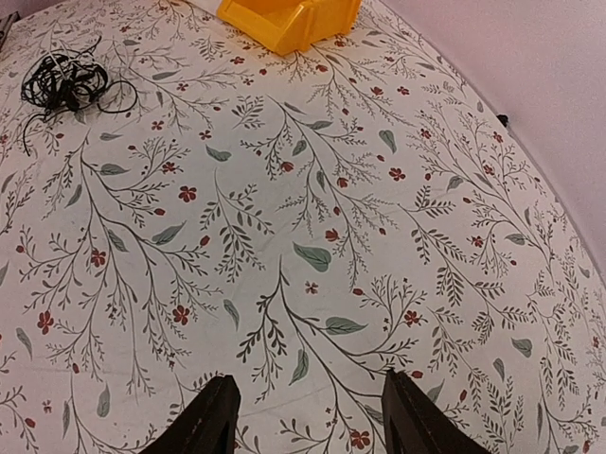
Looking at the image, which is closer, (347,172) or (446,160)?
(347,172)

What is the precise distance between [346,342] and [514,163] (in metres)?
0.324

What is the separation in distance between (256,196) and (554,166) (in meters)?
0.418

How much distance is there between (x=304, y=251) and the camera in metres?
0.261

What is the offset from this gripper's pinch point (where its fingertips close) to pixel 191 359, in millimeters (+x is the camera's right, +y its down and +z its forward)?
(-83, 45, 116)

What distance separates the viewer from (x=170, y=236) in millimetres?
248

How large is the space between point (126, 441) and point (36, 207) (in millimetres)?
225

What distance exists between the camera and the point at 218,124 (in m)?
0.306

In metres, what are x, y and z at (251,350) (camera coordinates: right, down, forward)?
(-0.038, 0.091, 0.220)

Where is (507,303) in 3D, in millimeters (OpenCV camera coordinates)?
(199, 77, 267)

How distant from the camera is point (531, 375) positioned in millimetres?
237

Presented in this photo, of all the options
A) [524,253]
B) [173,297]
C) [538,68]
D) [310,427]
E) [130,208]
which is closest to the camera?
[310,427]

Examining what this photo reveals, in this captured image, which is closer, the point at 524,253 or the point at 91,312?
the point at 91,312

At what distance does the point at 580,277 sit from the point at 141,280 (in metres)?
0.479

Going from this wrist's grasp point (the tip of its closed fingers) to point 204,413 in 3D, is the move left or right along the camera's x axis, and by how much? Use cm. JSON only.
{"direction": "left", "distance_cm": 2.7}

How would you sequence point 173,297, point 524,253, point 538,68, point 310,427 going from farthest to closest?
1. point 538,68
2. point 524,253
3. point 173,297
4. point 310,427

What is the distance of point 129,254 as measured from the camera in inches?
9.27

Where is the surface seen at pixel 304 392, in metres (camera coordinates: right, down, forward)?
(0.000, 0.122, 0.212)

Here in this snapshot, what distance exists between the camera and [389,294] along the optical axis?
255 millimetres

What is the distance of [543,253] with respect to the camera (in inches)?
11.85

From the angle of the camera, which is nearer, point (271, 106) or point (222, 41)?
point (271, 106)

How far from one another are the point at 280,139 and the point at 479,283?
0.238 meters

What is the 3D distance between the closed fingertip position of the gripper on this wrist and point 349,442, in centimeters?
15.4

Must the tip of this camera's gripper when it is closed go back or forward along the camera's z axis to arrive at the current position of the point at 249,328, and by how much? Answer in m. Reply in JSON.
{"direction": "forward", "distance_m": 0.134}

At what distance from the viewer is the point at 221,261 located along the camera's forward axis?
24.6cm

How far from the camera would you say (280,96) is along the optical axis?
0.336m

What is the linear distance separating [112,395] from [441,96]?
0.491 meters
